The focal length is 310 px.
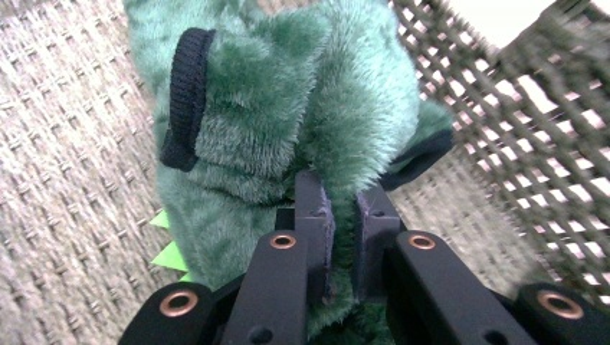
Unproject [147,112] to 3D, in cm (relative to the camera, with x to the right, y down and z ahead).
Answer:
(-9.3, -3.5, 18.4)

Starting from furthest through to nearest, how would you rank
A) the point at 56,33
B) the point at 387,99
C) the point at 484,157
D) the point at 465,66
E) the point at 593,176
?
the point at 56,33 > the point at 484,157 > the point at 465,66 > the point at 593,176 > the point at 387,99

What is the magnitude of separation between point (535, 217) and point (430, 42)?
104 mm

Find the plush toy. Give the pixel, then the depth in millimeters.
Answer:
(288, 108), 95 millimeters

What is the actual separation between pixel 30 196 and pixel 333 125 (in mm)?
174

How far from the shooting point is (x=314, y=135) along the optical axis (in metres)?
0.099

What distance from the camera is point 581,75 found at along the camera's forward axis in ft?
0.335

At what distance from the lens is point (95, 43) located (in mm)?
193

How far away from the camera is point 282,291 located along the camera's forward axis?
56 mm

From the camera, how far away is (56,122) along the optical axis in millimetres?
178

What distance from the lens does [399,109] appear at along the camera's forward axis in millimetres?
93

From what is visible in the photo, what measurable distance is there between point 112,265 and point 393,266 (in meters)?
0.152

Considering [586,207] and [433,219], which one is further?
[433,219]

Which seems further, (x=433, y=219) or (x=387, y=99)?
(x=433, y=219)

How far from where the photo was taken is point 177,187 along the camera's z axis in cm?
12.6

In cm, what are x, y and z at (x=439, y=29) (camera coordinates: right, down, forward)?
(6.1, -6.6, 14.2)

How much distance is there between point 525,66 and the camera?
11.6cm

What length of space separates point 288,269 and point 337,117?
0.163ft
